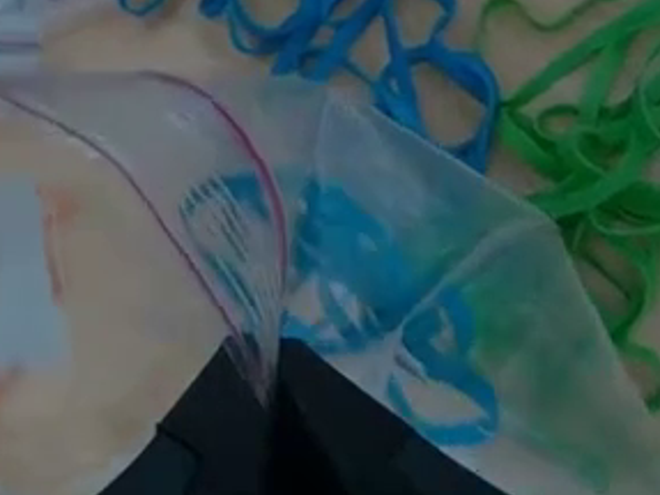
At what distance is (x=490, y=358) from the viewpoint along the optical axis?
0.832 feet

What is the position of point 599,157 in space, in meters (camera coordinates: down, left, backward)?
(-0.029, -0.084, -0.261)

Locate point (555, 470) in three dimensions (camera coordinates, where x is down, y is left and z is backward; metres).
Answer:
(0.070, -0.069, -0.252)

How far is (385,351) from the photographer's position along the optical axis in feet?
0.804

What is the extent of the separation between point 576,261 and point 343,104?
98 mm

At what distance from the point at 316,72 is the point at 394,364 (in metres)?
0.119

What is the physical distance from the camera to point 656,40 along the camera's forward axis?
26.7 cm

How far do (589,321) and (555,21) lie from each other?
0.103 metres

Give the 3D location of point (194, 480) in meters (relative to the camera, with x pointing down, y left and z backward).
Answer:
(0.020, 0.012, -0.063)

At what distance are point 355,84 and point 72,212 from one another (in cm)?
13.4

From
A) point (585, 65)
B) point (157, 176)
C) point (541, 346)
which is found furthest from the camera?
point (157, 176)

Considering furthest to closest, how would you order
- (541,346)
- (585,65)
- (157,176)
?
(157,176), (585,65), (541,346)

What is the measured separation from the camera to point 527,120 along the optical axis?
27.4 cm

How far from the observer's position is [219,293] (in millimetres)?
295

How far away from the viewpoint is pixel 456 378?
0.252 meters

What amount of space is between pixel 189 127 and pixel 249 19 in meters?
0.050

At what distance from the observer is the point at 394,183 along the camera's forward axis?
26.6 cm

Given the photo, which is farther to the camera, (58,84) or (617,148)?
(58,84)

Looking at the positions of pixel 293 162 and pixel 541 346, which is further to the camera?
pixel 293 162

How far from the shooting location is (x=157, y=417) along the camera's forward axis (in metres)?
0.299

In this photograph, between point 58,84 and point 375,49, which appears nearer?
point 375,49

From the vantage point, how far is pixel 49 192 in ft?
1.061

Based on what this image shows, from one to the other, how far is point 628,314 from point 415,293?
67 millimetres
